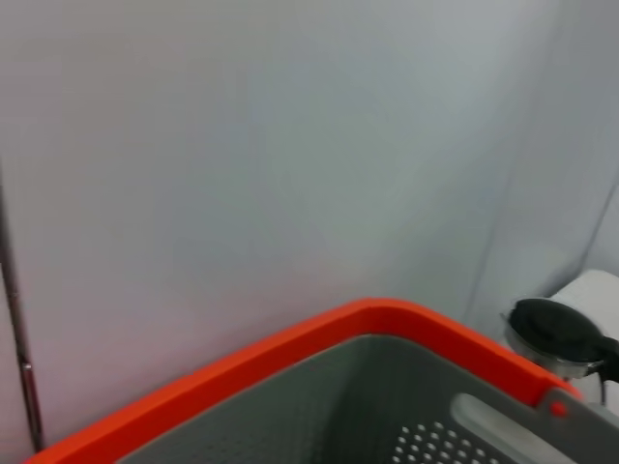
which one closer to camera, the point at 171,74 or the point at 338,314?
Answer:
The point at 171,74.
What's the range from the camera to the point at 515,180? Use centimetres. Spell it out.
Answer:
Fifty-one centimetres.
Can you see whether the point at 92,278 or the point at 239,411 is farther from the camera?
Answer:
The point at 239,411.
